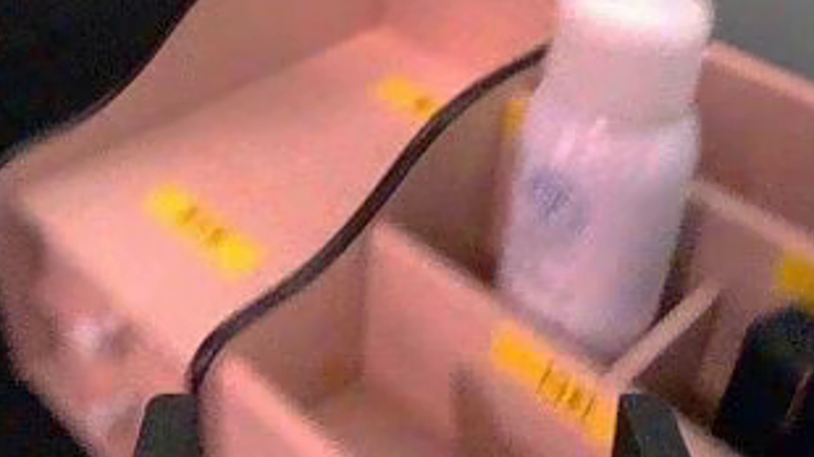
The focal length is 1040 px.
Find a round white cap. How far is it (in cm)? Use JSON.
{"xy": [636, 19], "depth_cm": 22.8}
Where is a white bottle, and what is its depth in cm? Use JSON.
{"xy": [607, 158], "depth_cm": 24.1}
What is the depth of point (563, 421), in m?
0.264
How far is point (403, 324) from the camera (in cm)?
30.3
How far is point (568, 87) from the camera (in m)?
0.241
